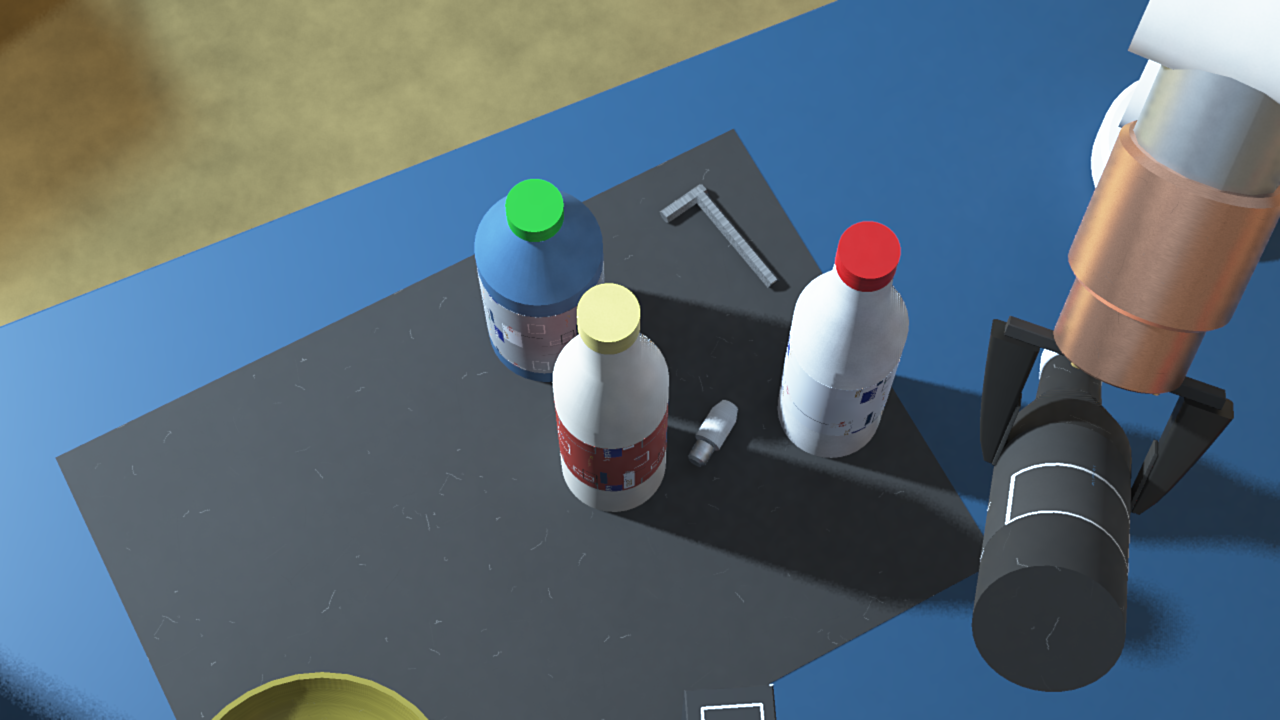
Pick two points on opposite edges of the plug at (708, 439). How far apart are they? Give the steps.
Real size ≈ 4.1 cm
Opposite edges: (694, 464), (730, 403)
Size in the image = √((730 − 694)² + (464 − 403)²) = 71 px
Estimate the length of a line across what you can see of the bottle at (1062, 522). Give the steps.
Real size ≈ 5.9 cm
Opposite edges: (987, 512), (1129, 532)
Size in the image = √((1129 − 987)² + (532 − 512)²) = 143 px
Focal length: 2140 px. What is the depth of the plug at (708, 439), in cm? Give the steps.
Distance = focal length × real size ÷ size in the image = 2140 × 4.1 ÷ 71 = 123.6 cm
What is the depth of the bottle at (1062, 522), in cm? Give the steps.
Distance = focal length × real size ÷ size in the image = 2140 × 5.9 ÷ 143 = 88.3 cm
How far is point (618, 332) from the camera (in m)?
1.012
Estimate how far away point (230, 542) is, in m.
1.215
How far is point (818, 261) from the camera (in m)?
1.277
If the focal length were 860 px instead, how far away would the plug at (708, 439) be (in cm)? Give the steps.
Distance = focal length × real size ÷ size in the image = 860 × 4.1 ÷ 71 = 49.7 cm
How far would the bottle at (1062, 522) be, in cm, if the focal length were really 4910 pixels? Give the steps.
Distance = focal length × real size ÷ size in the image = 4910 × 5.9 ÷ 143 = 202.6 cm
